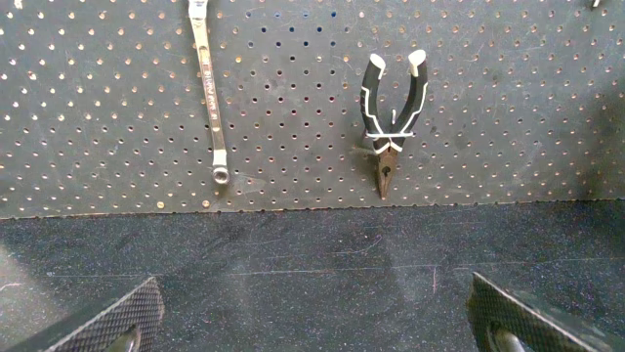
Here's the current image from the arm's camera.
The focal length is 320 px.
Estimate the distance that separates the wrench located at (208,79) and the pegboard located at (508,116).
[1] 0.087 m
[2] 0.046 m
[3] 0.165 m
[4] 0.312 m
4
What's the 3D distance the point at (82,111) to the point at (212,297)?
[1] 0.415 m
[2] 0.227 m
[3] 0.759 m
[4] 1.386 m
2
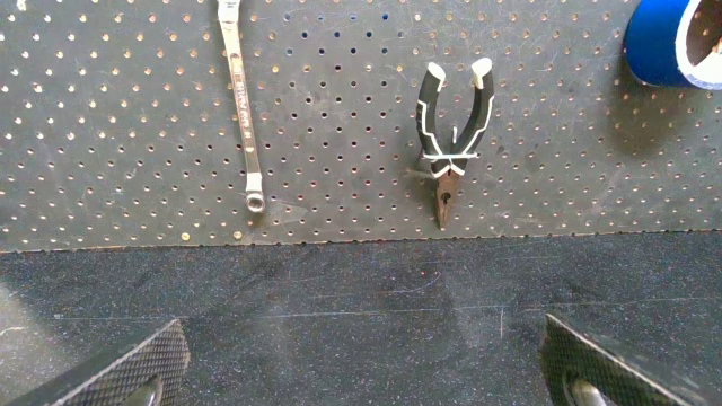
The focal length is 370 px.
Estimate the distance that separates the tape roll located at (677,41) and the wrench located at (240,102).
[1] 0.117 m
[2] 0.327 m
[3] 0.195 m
2
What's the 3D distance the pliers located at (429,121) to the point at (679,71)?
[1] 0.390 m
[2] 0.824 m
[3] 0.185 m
3
